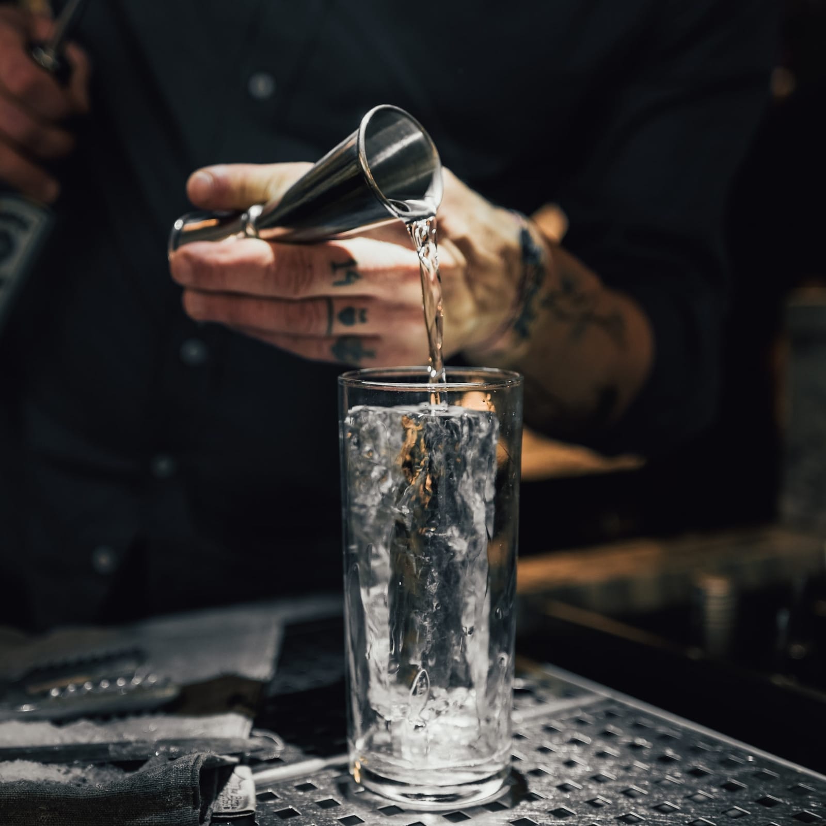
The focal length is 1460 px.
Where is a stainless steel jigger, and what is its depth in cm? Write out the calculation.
Location: (340, 188)
Opposite edges: (171, 252), (437, 152)
Span in pixels = √((437 − 171)² + (252 − 152)²) = 284 px
True span ≈ 10.4 cm
Depth = focal length × true span / span in pixels = 1460 × 10.4 / 284 = 53.5 cm
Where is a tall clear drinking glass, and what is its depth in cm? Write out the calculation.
Location: (431, 579)
Opposite edges: (425, 371), (431, 807)
Span in pixels = √((431 − 425)² + (807 − 371)²) = 436 px
True span ≈ 15.2 cm
Depth = focal length × true span / span in pixels = 1460 × 15.2 / 436 = 50.9 cm
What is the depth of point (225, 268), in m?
0.568
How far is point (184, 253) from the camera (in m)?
0.577
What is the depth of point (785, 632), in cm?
68.4
